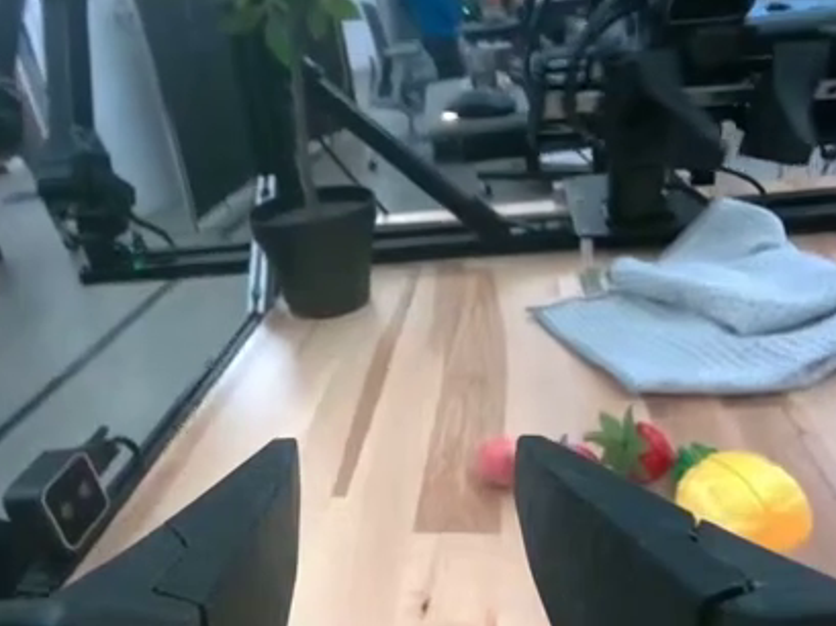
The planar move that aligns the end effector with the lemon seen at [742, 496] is 16.0 cm to the right and 10.4 cm down.
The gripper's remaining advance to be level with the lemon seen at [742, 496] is 14.9 cm.
